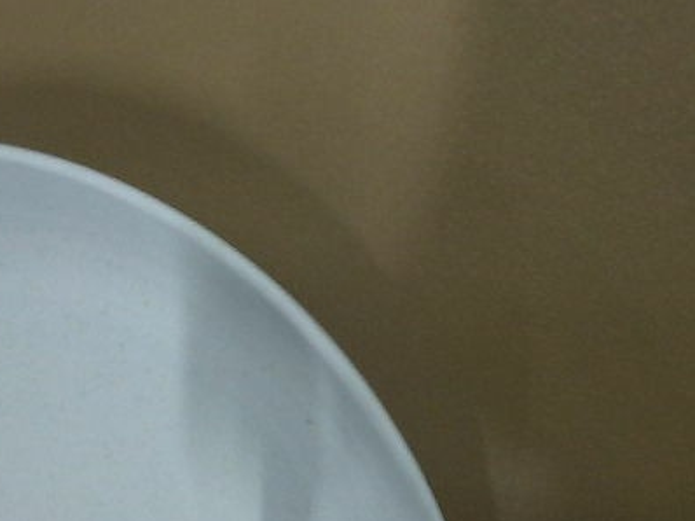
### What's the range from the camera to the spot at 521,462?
Close to 169mm.

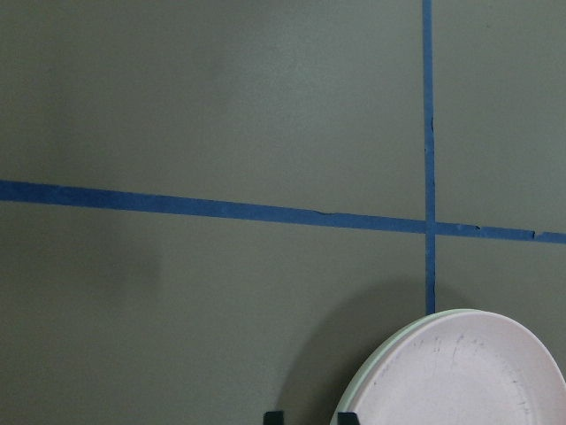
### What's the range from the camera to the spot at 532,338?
Close to 307mm.

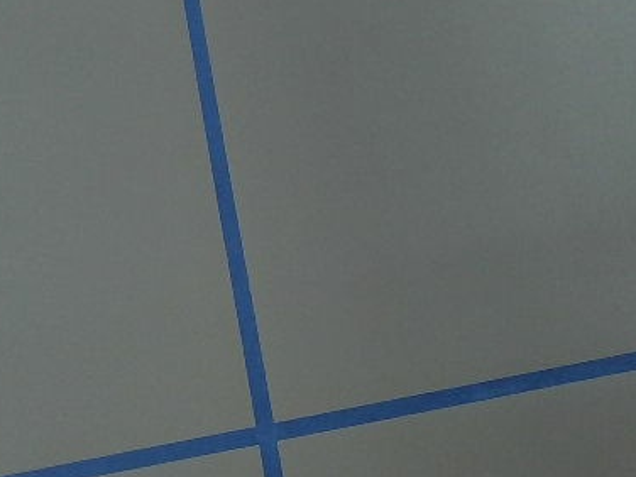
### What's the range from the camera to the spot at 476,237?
Close to 451mm.

